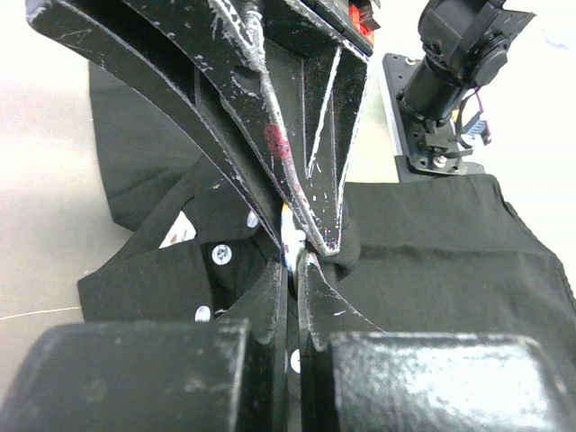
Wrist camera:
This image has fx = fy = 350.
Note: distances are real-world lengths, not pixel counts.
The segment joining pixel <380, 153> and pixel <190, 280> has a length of 10.4 inches.
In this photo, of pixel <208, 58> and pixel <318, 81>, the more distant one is pixel <318, 81>.
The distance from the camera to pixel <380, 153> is 15.1 inches.
